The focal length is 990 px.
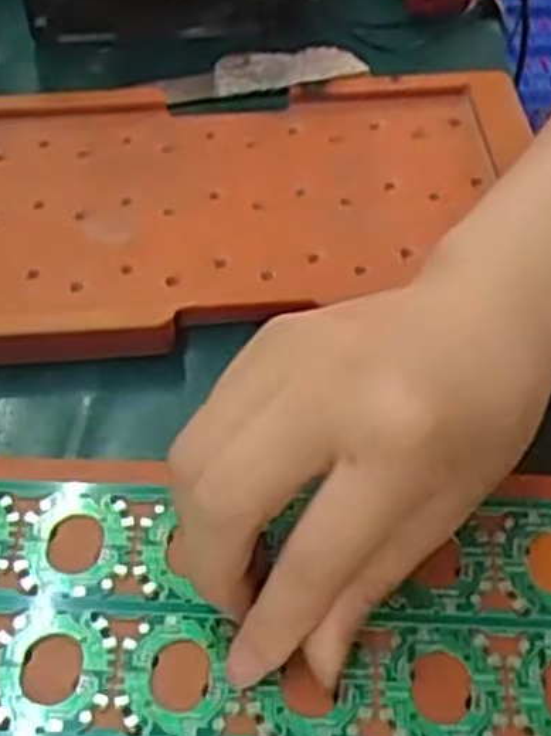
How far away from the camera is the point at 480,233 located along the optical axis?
30.0cm

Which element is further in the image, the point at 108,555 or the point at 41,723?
the point at 108,555

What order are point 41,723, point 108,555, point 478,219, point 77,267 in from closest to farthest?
point 41,723
point 108,555
point 478,219
point 77,267

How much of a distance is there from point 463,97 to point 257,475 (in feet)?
0.85

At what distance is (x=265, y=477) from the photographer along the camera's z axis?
22.7 cm

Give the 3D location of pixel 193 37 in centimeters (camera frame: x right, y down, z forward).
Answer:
(-3.9, -15.4, 48.3)

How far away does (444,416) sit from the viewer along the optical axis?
0.23 m

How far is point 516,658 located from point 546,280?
10.6cm

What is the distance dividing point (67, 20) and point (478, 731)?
1.207 ft

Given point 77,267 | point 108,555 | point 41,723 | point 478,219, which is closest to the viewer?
point 41,723

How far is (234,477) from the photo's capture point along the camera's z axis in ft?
0.75

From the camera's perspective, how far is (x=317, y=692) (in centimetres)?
24.9

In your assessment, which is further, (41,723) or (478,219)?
(478,219)

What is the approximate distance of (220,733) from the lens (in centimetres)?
24.3

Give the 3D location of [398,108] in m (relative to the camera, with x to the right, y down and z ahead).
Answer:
(0.051, -0.107, 0.426)

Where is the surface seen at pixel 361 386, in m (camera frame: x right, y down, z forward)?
(0.020, 0.005, 0.229)

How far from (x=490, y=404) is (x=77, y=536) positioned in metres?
0.12

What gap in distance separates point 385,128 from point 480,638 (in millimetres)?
232

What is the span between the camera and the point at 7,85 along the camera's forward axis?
1.540 ft

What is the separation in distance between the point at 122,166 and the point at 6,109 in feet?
0.19

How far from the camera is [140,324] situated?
34.0 centimetres

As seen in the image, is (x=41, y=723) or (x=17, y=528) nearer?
(x=41, y=723)

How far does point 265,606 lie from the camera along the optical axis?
0.24 metres
